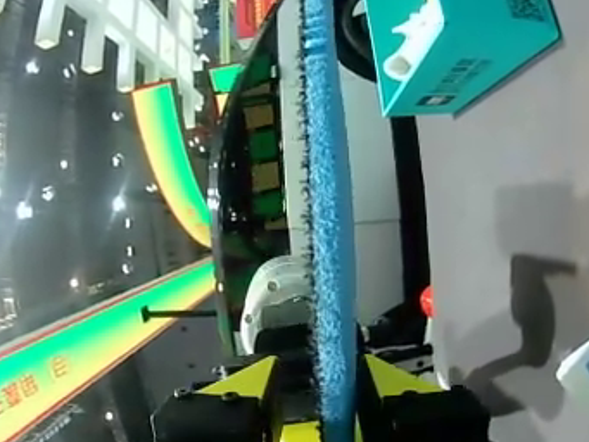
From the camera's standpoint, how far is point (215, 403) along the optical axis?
0.084 m

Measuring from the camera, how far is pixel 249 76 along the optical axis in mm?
2671

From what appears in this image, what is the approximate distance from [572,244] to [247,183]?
258.3cm

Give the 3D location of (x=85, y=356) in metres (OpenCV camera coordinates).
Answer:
(-3.440, 2.170, 4.981)

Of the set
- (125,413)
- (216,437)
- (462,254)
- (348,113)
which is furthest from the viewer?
(125,413)

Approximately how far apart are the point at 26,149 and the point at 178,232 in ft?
11.597

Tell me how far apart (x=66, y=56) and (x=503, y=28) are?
678.2 centimetres

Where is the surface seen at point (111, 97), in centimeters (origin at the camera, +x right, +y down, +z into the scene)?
(-350.6, -233.5, 608.1)

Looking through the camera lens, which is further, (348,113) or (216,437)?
(348,113)

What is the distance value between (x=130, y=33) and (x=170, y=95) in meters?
1.785

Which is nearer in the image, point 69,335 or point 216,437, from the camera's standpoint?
point 216,437

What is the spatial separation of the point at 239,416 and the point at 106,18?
7.569m

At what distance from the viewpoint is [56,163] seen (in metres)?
4.895

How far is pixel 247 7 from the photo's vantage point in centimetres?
610.3

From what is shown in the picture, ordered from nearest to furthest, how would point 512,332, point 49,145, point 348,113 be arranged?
point 512,332, point 348,113, point 49,145

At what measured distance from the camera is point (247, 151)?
2.771 m

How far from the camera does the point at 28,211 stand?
14.327 ft

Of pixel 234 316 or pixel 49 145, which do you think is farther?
pixel 49 145

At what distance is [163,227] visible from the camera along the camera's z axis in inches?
277.28

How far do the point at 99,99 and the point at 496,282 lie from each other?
6959mm

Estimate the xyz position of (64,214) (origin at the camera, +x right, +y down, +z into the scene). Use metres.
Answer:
(-3.693, -0.109, 5.056)

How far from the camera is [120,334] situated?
5.775 m

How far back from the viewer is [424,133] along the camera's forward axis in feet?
2.777
